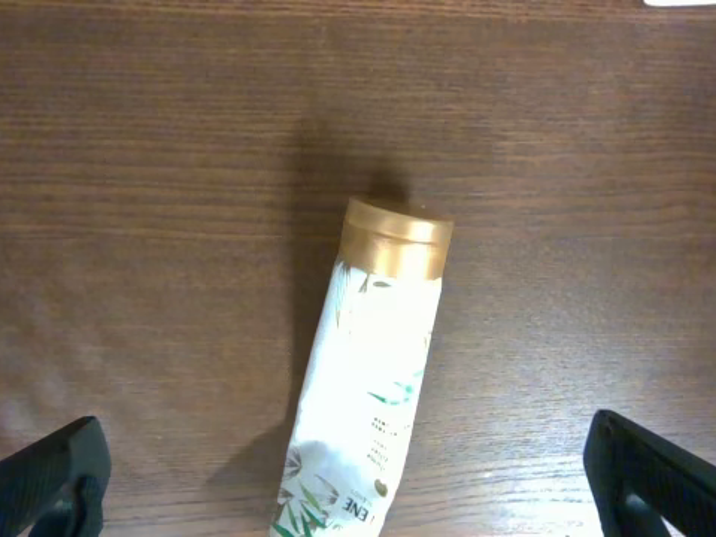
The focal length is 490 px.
### How far the fingers are from the gold cap (cm)?
11.2

### How much more forward travel do the fingers need to be level with the tube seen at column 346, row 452 (cm)?
10.2

### in gripper-cam coordinates, is the tube an up move or a down move?
down

